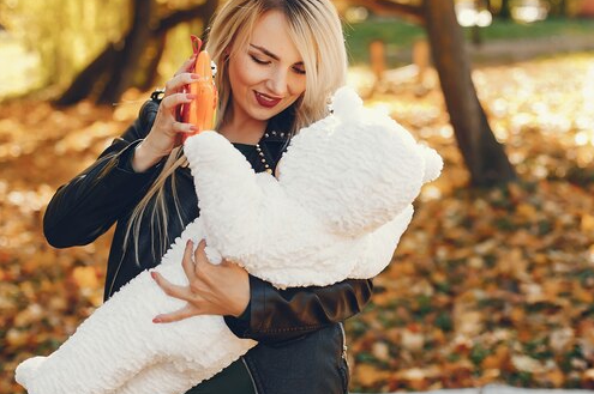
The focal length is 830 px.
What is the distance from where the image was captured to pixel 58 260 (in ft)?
21.0

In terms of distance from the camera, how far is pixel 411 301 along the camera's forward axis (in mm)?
5717

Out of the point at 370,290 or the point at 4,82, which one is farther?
the point at 4,82

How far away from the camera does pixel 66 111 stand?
1357 centimetres

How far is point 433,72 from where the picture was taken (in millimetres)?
15941

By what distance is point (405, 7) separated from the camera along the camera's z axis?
8.59 m

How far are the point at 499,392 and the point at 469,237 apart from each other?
260cm

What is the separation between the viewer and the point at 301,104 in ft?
6.97

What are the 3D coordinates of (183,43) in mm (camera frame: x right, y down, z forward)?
(-1960, -2642, 14324)

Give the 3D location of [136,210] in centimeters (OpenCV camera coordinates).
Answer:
(-39, 3, 200)

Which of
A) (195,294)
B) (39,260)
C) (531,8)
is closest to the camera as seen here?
(195,294)

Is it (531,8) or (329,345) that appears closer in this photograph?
(329,345)

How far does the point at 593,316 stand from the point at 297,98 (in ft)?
11.8

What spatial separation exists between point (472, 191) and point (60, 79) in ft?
30.0

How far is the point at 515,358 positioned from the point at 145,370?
3.32 meters

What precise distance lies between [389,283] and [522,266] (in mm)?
965

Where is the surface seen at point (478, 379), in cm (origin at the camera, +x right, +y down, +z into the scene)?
(101, 101, 459)

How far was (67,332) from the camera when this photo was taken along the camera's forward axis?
5208 millimetres

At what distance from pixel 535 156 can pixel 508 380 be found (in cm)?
439

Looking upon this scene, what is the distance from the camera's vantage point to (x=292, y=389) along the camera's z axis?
1.91 metres

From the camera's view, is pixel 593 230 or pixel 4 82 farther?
pixel 4 82

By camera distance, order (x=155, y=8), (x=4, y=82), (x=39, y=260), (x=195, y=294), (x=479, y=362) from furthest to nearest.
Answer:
(x=4, y=82) > (x=155, y=8) > (x=39, y=260) > (x=479, y=362) > (x=195, y=294)

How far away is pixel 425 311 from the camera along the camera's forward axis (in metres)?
5.56
